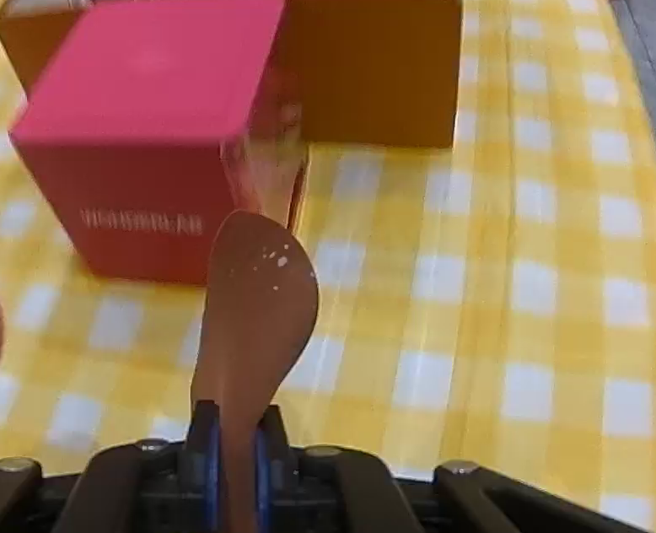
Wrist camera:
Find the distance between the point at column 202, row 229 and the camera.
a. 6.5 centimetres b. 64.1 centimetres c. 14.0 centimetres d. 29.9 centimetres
d. 29.9 centimetres
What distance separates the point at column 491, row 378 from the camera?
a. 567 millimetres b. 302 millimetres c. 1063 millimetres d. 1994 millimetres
b. 302 millimetres
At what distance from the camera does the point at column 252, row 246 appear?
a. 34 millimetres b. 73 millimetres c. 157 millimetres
c. 157 millimetres
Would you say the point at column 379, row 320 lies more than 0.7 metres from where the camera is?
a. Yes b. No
b. No
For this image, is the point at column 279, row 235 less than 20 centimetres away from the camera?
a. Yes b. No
a. Yes
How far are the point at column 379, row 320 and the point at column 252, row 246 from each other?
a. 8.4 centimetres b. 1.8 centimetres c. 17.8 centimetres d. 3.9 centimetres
c. 17.8 centimetres
